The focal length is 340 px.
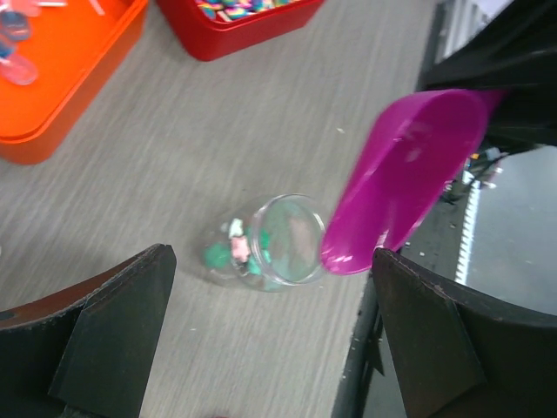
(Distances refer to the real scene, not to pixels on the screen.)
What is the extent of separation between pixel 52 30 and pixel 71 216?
0.163 metres

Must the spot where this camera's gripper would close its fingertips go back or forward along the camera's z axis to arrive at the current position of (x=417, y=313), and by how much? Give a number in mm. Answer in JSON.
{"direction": "back", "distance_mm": 47}

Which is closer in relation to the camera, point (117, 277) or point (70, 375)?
point (70, 375)

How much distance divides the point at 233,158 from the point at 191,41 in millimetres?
121

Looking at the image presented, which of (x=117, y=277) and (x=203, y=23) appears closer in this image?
(x=117, y=277)

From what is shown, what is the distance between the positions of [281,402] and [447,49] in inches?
23.02

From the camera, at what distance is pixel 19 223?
26.2cm

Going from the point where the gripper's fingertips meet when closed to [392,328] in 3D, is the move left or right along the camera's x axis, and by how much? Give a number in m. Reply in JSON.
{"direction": "right", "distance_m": 0.044}

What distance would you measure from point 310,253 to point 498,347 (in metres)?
0.174

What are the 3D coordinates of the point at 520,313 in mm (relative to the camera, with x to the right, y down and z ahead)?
(52, 22, 73)

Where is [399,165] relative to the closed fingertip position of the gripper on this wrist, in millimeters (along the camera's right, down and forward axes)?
(75, -46, 56)

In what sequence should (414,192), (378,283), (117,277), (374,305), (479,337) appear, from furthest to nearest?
(374,305) > (414,192) > (378,283) > (117,277) > (479,337)

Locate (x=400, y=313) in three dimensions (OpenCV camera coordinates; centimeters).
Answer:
(4.1, 3.5, 11.5)

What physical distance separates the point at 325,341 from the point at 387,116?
0.882 ft

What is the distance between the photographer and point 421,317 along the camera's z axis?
0.324 ft

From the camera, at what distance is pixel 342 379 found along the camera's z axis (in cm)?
37.4

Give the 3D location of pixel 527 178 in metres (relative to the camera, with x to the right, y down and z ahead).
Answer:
(0.450, -0.058, 0.612)

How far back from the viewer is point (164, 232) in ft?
1.021

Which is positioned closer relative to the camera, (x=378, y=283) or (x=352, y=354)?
(x=378, y=283)

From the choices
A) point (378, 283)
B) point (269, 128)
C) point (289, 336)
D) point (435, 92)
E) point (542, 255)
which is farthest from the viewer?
point (542, 255)

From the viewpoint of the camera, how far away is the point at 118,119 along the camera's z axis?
30.8 centimetres

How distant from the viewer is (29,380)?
2.49 inches

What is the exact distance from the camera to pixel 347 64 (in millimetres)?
454

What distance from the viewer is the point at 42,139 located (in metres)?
0.243

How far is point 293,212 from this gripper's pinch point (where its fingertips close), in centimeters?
9.2

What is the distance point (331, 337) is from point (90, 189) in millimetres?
281

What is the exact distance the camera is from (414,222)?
0.639 feet
